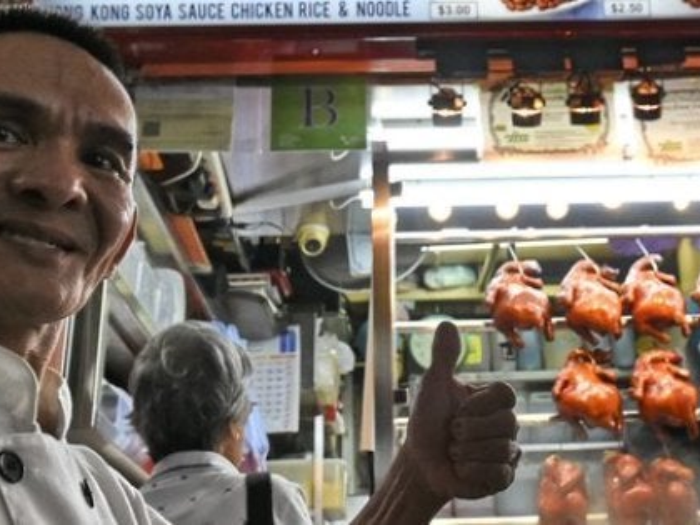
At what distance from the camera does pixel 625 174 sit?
3.94m

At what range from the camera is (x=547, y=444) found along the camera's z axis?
4.55m

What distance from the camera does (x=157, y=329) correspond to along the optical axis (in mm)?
4606

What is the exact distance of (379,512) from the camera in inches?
63.5

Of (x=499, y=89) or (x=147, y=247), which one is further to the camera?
(x=147, y=247)

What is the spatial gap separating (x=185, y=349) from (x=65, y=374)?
526 millimetres

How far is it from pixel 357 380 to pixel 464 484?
238 inches

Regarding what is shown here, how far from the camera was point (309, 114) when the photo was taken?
144 inches

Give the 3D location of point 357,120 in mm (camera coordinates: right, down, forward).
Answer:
(26, -499, 3632)

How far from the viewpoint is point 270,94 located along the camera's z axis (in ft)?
12.3

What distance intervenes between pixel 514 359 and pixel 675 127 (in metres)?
1.78

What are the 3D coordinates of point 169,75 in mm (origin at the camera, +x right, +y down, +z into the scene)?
(-654, -675, 3699)

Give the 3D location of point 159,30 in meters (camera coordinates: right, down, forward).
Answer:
(-0.66, -0.81, 3.55)

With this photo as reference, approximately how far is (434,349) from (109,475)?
52 centimetres

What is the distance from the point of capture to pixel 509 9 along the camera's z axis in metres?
3.63

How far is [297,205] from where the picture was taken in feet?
16.5

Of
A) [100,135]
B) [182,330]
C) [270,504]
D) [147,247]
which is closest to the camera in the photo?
[100,135]

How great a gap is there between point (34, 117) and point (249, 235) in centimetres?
431

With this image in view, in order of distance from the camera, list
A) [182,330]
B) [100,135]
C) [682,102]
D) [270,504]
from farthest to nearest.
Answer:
[682,102] → [182,330] → [270,504] → [100,135]

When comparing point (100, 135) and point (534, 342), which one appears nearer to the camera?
point (100, 135)

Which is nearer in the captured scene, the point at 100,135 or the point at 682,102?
the point at 100,135

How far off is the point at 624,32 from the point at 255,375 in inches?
98.9

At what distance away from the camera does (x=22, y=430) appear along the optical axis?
1.19 m
